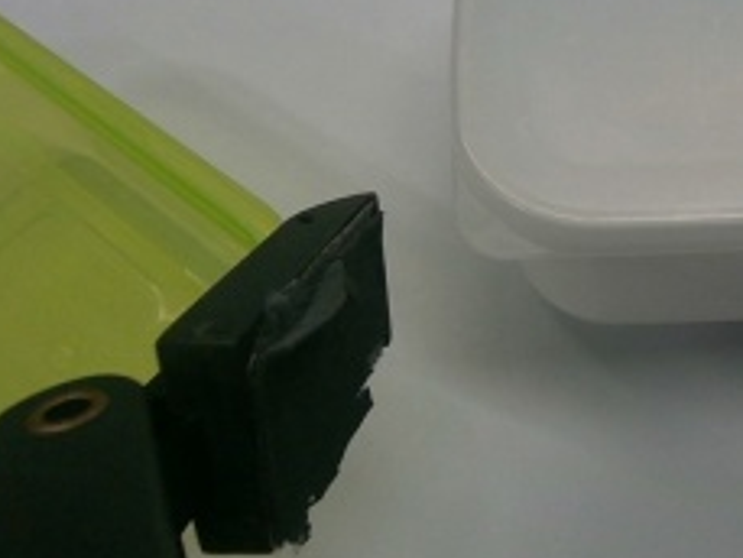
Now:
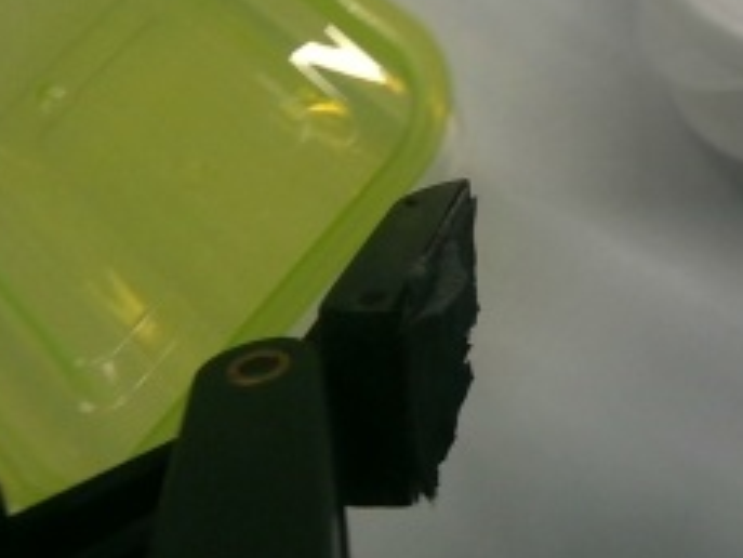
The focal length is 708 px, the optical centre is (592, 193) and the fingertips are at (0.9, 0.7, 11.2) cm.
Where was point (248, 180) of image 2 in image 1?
[113, 365]
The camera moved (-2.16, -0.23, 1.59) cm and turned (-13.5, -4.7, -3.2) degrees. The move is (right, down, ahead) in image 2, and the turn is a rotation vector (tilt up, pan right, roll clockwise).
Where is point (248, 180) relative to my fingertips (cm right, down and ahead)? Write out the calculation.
In image 1: (113, 365)
Lens distortion: small
Corrected for the turn = (113, 365) rotated by (13.5, 4.7, 3.2) degrees = (200, 167)
Shift in x = 200 − 248 = -48 px
Pixels from centre = 200 − 592 = -392 px
Depth = (focal length × move right − pixels from centre × move ahead) ÷ shift = (708 × (-2.16) − (-392) × 1.59) ÷ (-48) = (-1529.28 − (-623.28)) ÷ (-48) = -906 ÷ (-48) = 18.9 cm
Right of the camera = (x − centre x) × depth ÷ focal length = (248 − 592) × 18.9 ÷ 708 = -9.2 cm
Down from the camera = (y − centre y) × depth ÷ focal length = (180 − 193) × 18.9 ÷ 708 = -0.3 cm
From the fingertips = (right, down, depth) − fingertips = (-9.2, -0.3, 18.9) − (0.9, 0.7, 11.2) = (-10.1, -1.0, 7.7) cm
If I closed now, would that point be between the fingertips? no
